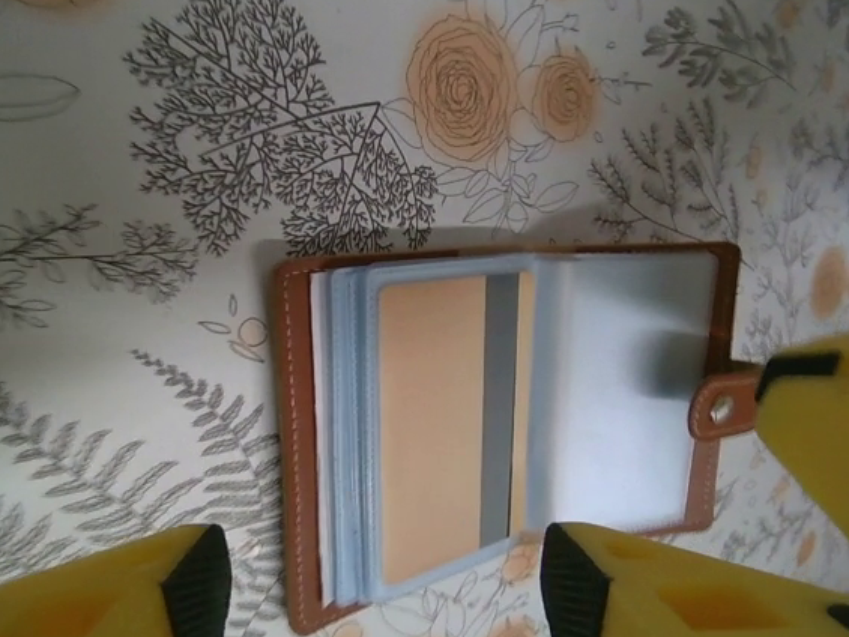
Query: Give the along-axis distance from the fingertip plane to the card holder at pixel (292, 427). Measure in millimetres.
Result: 54
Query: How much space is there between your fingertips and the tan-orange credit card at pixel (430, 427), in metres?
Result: 0.072
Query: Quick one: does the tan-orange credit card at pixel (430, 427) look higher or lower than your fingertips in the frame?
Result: higher
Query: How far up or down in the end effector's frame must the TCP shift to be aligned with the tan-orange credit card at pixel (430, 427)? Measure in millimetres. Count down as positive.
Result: 23
